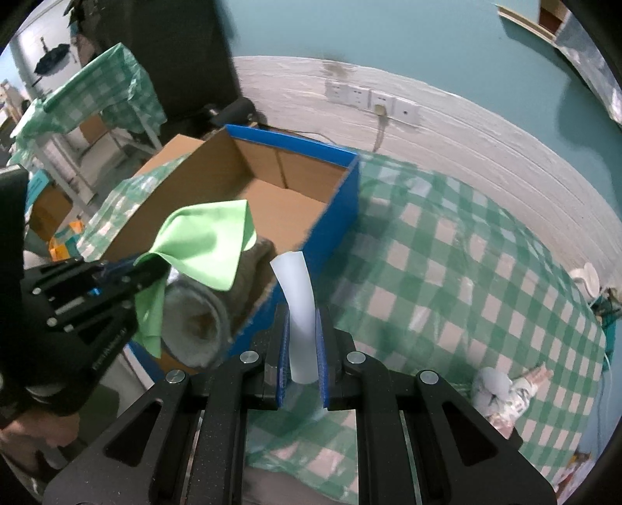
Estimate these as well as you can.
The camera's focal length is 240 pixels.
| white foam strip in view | yes |
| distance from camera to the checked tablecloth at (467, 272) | 27.8 cm |
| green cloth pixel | (206, 245) |
